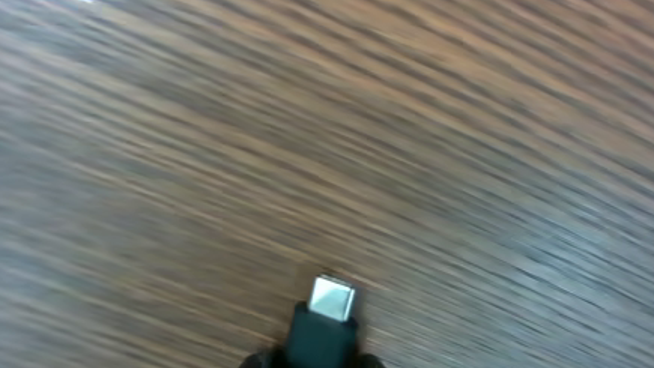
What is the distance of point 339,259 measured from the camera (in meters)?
0.09

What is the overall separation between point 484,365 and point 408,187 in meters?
0.04

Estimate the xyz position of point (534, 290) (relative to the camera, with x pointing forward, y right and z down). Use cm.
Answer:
(9.7, 4.1, 2.1)

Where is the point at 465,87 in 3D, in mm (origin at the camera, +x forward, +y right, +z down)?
(89, 25, -17)

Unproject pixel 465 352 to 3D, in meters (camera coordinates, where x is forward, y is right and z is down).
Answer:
(0.099, 0.028, 0.034)

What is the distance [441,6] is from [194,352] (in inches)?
3.10

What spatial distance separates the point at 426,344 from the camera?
98 millimetres

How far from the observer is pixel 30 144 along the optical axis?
84 mm

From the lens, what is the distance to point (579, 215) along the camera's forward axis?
0.10 m

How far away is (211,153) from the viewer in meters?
0.09

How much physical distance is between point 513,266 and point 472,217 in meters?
0.01

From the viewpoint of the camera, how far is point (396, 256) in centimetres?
9.4

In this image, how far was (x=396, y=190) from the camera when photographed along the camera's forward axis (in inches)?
3.59

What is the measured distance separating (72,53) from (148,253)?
3.7cm

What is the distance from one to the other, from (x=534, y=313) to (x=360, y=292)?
0.118 ft

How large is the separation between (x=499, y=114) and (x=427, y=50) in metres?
0.02

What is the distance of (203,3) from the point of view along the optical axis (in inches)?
3.25

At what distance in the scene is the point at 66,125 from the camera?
0.08m
